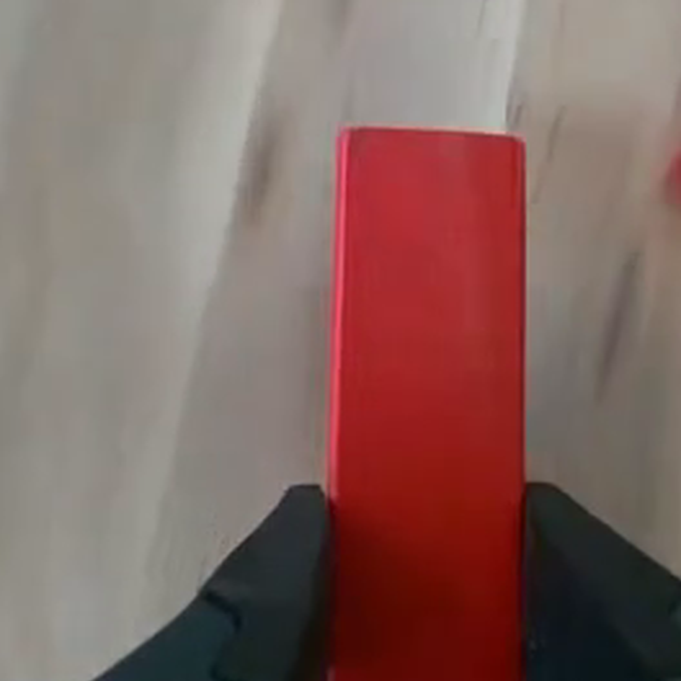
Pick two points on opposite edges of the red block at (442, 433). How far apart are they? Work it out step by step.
Physical span ≈ 2.3 cm
Endpoints: (331, 433), (522, 433)
Span in the image = 522 - 331 = 191 px
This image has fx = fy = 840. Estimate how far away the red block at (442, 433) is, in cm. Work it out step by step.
Distance from the camera = focal length * physical span / span in the image = 840 * 2.3 / 191 = 10.1 cm
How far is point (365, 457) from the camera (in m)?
0.102
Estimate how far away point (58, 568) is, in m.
0.133
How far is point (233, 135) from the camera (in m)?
0.148
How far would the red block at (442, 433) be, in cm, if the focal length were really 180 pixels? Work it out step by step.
Distance from the camera = focal length * physical span / span in the image = 180 * 2.3 / 191 = 2.2 cm
